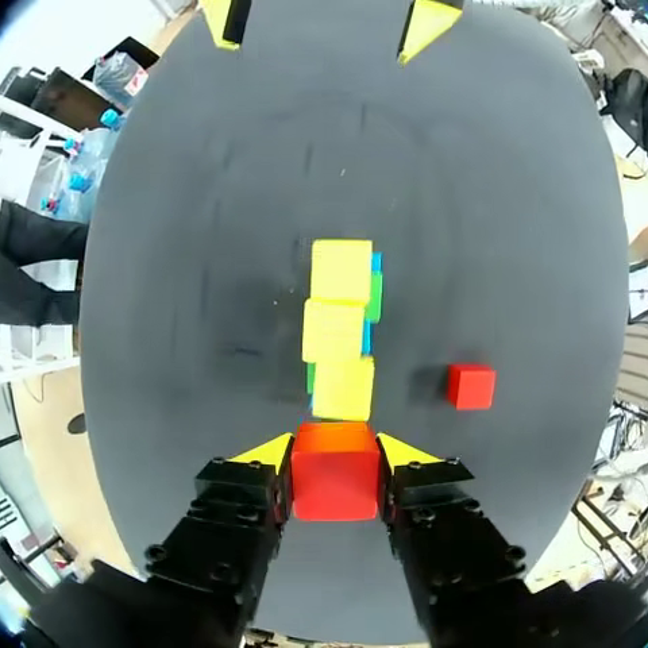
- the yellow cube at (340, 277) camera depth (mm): 144
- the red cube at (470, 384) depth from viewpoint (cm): 19.6
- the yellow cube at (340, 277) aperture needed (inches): 1.2
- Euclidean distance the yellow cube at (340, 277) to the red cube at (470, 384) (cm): 13.2
